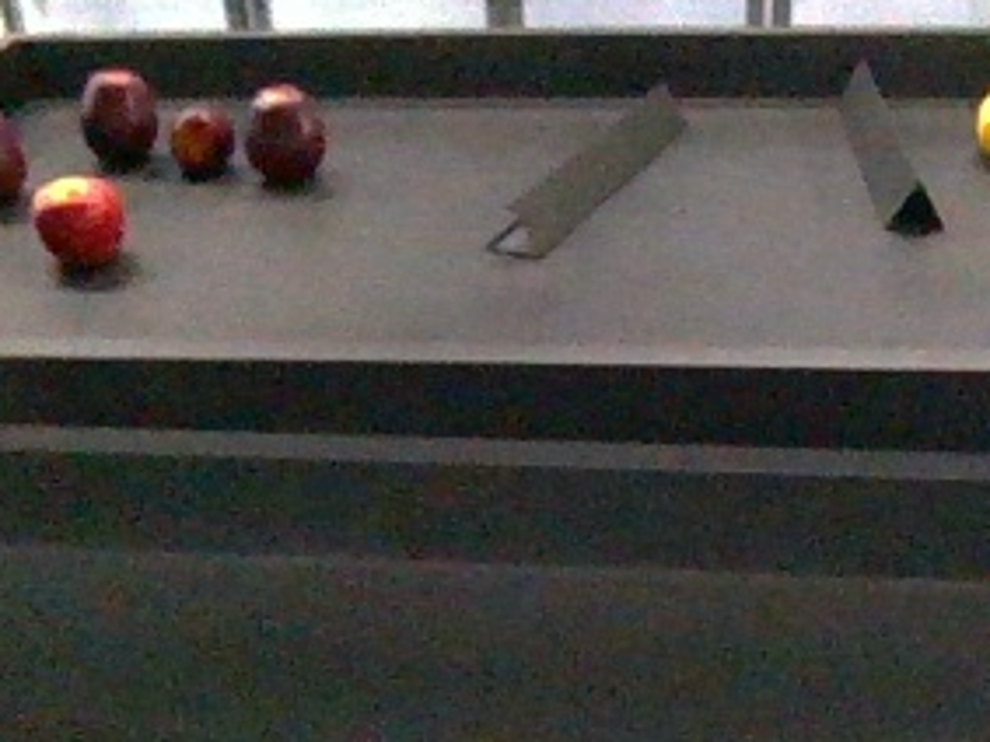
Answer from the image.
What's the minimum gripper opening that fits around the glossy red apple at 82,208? 2.7 in.
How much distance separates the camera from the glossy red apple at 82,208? 44.2 in.
